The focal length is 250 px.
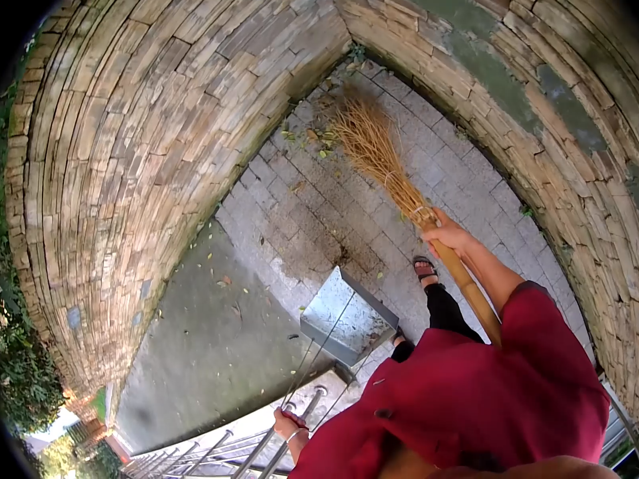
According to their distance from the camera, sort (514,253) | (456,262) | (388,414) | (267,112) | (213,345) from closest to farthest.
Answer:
1. (388,414)
2. (456,262)
3. (514,253)
4. (267,112)
5. (213,345)

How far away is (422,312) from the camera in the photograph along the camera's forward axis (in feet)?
3.553

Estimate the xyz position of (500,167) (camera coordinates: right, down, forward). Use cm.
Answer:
(78.7, -33.3, 83.6)

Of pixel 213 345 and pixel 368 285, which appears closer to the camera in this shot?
pixel 368 285

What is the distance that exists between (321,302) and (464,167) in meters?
0.869

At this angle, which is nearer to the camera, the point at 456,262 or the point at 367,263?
the point at 456,262

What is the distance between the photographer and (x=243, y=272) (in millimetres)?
1447

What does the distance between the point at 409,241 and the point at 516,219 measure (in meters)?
0.535

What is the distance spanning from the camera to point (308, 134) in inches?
46.60

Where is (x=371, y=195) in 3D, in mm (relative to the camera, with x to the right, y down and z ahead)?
(242, -208, 1118)

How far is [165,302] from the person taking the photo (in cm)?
173.5

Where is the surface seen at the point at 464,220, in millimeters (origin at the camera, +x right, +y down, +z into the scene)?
(643, -94, 963)

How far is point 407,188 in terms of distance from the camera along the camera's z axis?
0.549 metres

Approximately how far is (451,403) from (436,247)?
0.328 meters

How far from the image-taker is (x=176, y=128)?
2.570 feet

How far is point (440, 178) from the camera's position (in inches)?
38.79

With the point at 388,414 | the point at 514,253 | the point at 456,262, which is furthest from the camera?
the point at 514,253

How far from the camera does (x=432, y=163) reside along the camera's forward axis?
989 millimetres

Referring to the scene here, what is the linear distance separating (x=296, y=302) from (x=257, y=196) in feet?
2.056

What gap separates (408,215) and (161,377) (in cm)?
280.2

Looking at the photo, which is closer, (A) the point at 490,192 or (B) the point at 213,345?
(A) the point at 490,192

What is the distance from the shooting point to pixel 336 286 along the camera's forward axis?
961 millimetres

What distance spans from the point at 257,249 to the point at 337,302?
2.051 ft
